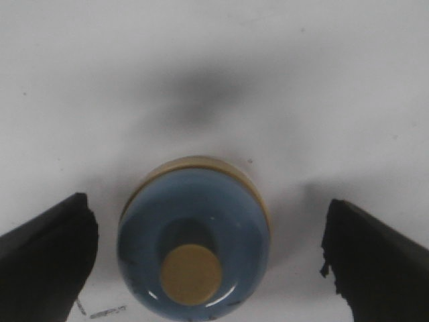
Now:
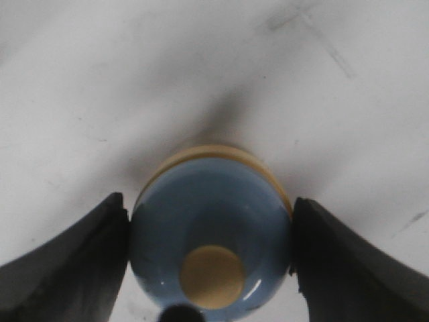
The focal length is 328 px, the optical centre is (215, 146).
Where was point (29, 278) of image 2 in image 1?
on the gripper
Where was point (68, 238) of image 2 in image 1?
on the gripper
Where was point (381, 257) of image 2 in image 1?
on the gripper
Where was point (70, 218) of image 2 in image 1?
out of view
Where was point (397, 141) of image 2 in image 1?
out of view
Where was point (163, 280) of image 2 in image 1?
moved
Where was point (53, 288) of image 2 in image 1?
on the gripper
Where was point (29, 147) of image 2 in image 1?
out of view
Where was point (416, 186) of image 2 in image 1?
out of view
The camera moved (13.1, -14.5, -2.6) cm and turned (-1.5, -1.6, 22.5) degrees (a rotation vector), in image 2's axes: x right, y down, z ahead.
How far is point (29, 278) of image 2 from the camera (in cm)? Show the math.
Match in image 1: it moves with the camera, so can't triangulate
Depth by eye: about 6.8 cm
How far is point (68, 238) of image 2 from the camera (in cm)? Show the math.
Match in image 1: it moves with the camera, so can't triangulate
Depth by eye: about 8.5 cm
